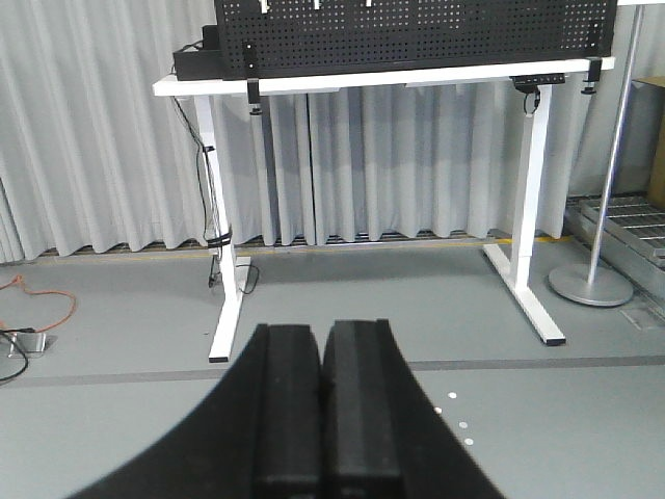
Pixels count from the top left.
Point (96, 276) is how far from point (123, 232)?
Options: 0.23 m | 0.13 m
0.23 m
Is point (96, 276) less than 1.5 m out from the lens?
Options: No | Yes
No
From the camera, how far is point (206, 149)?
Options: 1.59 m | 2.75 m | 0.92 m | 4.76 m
1.59 m
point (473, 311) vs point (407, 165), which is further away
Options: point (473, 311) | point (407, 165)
point (407, 165)
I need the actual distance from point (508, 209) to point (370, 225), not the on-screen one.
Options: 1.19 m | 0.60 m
0.60 m
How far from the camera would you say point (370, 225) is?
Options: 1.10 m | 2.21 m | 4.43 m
2.21 m
